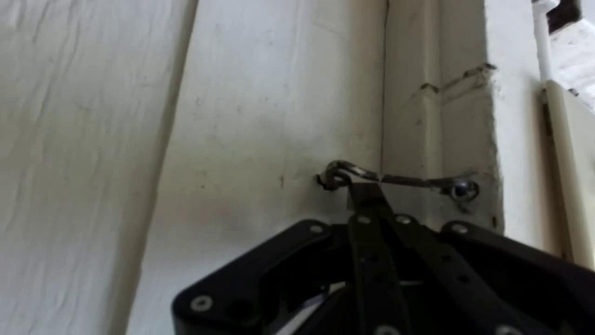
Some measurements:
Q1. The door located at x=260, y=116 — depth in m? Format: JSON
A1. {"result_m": 0.160}

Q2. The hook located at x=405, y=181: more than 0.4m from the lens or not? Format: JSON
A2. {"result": false}

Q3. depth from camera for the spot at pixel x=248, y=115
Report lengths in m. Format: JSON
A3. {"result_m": 0.157}

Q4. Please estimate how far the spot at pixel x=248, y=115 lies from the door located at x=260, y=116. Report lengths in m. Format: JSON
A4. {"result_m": 0.006}

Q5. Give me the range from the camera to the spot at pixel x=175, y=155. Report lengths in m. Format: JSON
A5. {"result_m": 0.138}

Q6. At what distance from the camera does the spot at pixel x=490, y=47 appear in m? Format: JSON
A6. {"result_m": 0.162}

